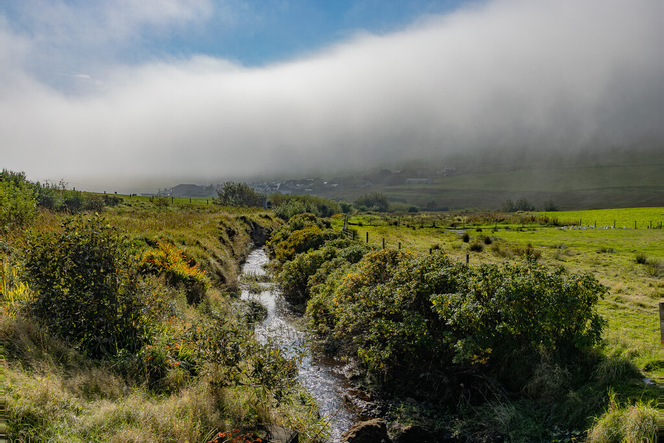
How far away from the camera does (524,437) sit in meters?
8.41

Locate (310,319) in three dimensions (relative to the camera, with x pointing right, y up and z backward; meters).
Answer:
(-1.02, -4.74, -17.09)

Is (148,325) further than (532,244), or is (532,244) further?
(532,244)

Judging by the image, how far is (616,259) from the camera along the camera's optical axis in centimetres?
2622

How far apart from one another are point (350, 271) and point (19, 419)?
1257cm

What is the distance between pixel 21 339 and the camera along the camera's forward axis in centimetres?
670

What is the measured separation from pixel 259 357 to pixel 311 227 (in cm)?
3012

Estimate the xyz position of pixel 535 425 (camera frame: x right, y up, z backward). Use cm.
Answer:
(494, -495, -859)

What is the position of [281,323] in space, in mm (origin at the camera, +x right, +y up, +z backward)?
(-2487, -4973, -17250)

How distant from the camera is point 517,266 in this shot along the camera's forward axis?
432 inches

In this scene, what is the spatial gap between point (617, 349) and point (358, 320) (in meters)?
7.35

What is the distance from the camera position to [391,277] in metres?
13.6

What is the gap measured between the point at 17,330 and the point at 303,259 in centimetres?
1656

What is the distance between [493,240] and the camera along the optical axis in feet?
140

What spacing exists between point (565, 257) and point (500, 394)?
75.8 ft

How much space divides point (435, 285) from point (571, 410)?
4629 mm

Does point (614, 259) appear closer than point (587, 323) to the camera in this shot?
No

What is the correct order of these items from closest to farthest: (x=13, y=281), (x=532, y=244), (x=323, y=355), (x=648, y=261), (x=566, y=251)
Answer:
(x=13, y=281), (x=323, y=355), (x=648, y=261), (x=566, y=251), (x=532, y=244)

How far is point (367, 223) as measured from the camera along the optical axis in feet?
241

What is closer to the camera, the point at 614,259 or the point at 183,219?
the point at 614,259

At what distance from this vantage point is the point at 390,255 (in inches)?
587

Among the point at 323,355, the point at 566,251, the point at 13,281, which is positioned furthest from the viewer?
the point at 566,251

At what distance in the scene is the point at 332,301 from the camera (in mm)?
14539
